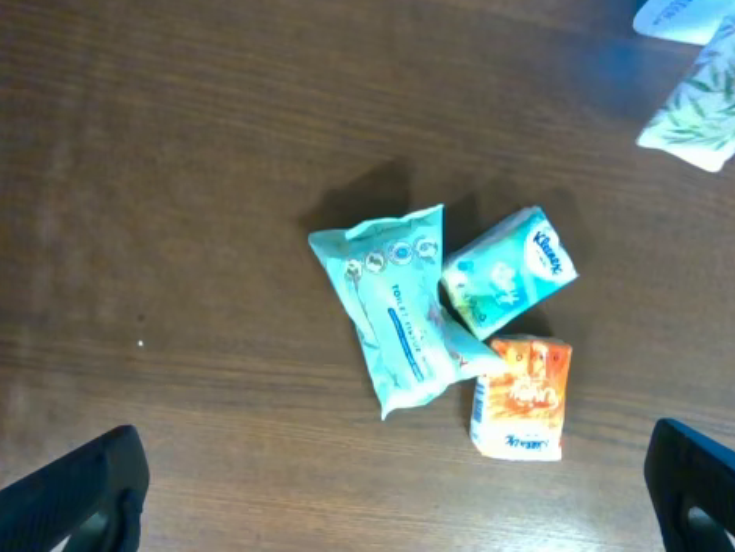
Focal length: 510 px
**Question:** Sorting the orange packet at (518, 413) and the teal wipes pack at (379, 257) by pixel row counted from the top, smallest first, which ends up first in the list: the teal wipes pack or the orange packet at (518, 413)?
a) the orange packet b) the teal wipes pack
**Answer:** b

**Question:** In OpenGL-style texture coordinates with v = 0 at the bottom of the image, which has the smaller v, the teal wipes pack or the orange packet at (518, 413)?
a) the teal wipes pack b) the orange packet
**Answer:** b

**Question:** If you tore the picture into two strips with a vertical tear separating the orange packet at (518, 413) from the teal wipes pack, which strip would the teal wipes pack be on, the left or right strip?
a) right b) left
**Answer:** b

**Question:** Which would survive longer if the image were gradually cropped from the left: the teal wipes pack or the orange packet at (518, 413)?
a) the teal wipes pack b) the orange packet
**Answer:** b

